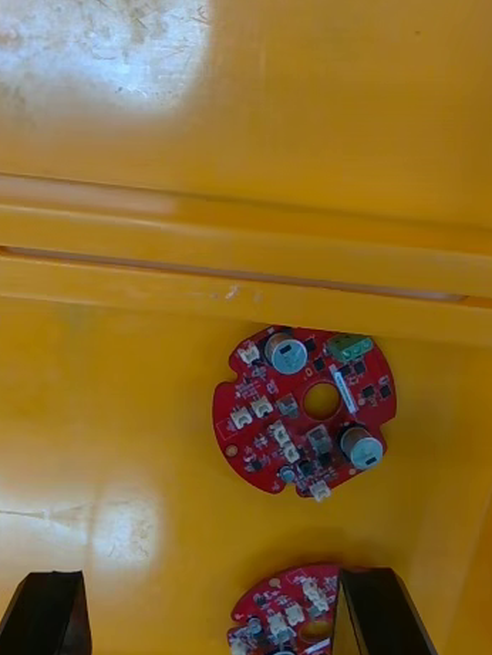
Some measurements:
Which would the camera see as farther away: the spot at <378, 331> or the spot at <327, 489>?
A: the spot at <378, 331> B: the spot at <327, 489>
B
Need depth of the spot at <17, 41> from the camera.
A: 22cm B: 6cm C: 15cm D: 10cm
A
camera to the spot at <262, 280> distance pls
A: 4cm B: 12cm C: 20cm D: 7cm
C
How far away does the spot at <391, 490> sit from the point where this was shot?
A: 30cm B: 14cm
A
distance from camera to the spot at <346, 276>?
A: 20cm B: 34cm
A
